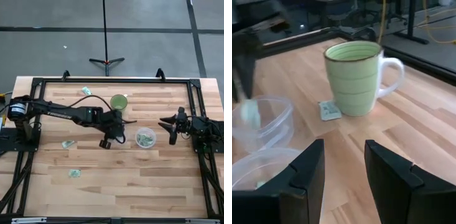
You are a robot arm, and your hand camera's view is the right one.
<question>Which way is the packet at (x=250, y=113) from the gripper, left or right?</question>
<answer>left</answer>
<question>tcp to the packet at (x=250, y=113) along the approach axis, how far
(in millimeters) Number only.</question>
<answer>184</answer>
